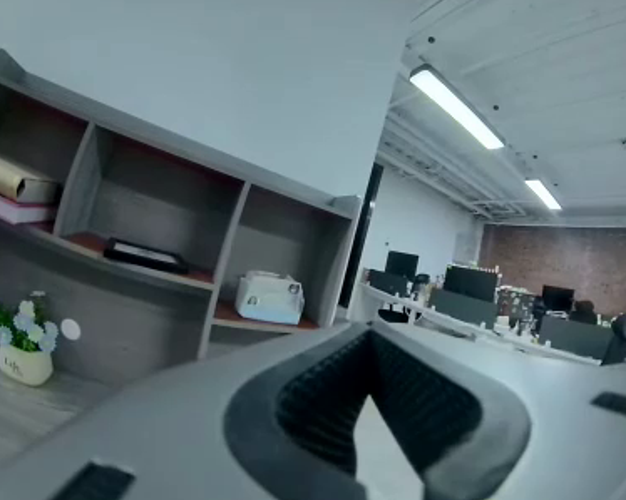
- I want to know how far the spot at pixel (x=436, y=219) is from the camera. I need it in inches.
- 179.0 in
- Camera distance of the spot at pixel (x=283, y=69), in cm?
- 57.4 cm
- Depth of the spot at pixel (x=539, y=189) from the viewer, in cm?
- 256.6 cm
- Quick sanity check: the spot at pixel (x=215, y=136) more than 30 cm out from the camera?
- yep
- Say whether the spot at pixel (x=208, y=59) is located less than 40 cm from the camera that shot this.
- nope
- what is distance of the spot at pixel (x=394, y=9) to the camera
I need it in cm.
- 67.0 cm
